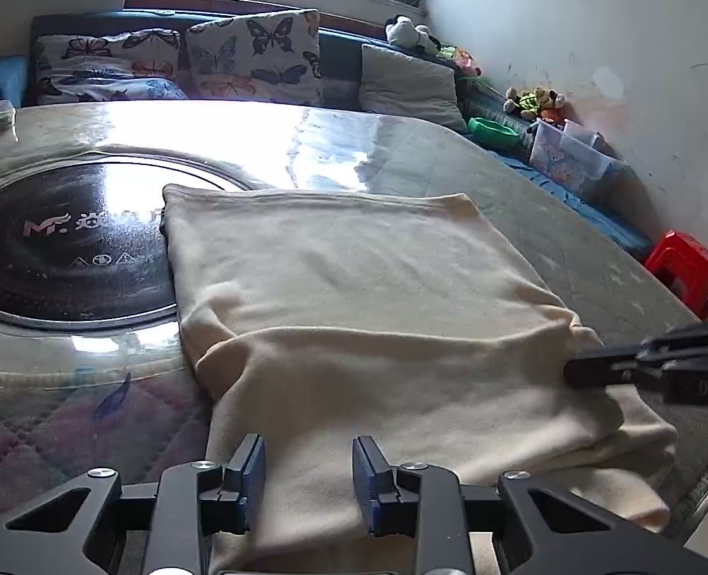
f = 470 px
Q: closest to cam between the point at 579,238 and the point at 247,87?
A: point at 579,238
Q: which one closer to camera, the point at 76,304 or the point at 134,139?
A: point at 76,304
Q: What is the distance between the camera and the point at 24,46, in centimeters? No need to be exact. Digits only.
A: 145
Q: Depth estimate for the point at 105,524, please. In centimeters, please. No need to be exact. Digits only.
A: 7
Q: distance camera the point at 467,37
In centimeters, please. No need to be exact. Digits only.
A: 275
Q: Distance between the point at 105,524 and the point at 76,304 please
In centimeters, please. No need to be exact. Digits only.
A: 19
Q: Could you tell me how far apart the point at 579,238 and the point at 134,139 really are, in centimeters? No need to be exact. Digits only.
A: 53
